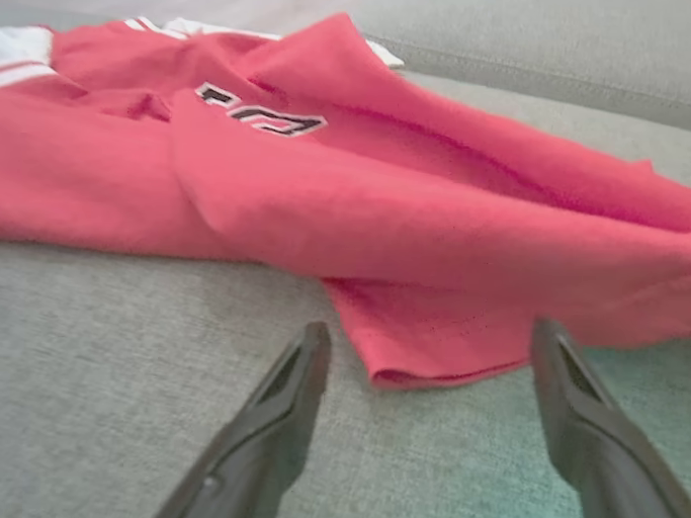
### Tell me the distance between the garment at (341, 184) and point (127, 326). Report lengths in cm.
7.7 cm

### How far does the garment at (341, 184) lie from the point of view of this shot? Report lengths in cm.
13.8 cm

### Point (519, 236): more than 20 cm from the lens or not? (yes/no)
No

